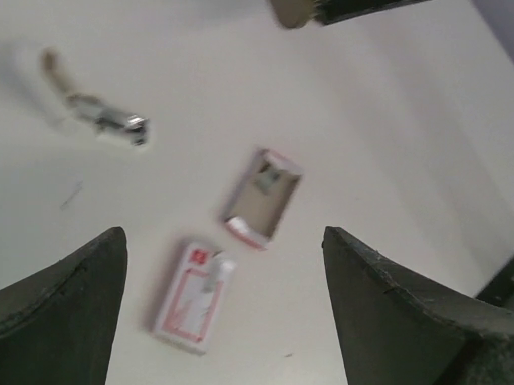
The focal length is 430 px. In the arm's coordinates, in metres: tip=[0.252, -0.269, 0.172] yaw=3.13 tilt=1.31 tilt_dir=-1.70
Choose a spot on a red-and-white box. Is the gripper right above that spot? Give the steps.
Red-and-white box: at (194, 300)
Spot straight below the gripper: (132, 302)
Error right in the picture ≈ 0.038 m
Error up in the picture ≈ 0.001 m
Picture right, in the arm's axes = (cos(yaw), sin(yaw)) = (cos(3.13), sin(3.13)) = (-1.000, 0.012)
Picture up, in the arm's axes = (-sin(yaw), cos(yaw)) = (-0.012, -1.000)
Move = error right × picture right + error up × picture up = 0.038 × (-1.000, 0.012) + 0.001 × (-0.012, -1.000) = (-0.038, -0.001) m
Goal = tip + move = (0.252, -0.269) + (-0.038, -0.001) = (0.214, -0.270) m
Length of the move = √((-0.038)² + (-0.001)²) = 0.038 m
Lined up (within 0.02 m)? 0.038 ≥ 0.02, so no
